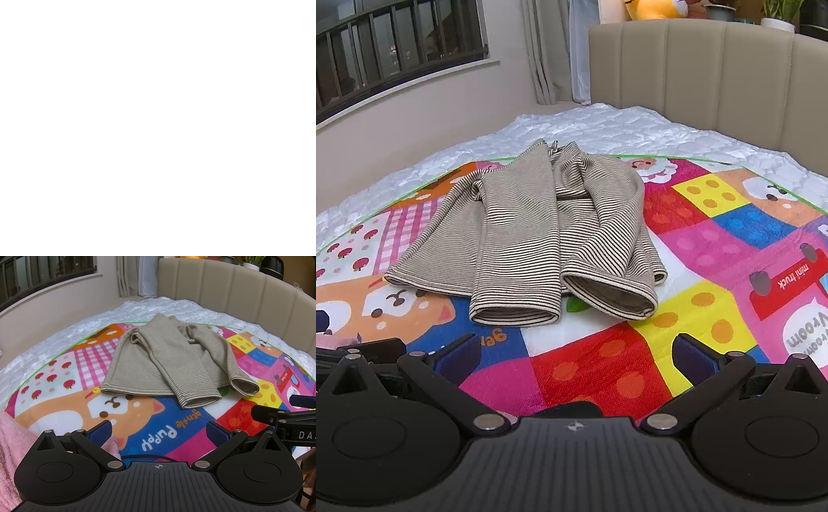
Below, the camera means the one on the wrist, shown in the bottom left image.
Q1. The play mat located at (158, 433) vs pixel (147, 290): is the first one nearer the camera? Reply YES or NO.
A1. YES

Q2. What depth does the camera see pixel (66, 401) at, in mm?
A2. 251 millimetres

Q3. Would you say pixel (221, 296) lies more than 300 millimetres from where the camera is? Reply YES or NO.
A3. YES

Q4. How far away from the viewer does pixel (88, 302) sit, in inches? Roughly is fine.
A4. 51 inches

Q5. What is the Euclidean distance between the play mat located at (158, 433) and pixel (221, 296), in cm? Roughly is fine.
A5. 83 centimetres

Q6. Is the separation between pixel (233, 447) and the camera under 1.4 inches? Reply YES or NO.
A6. NO

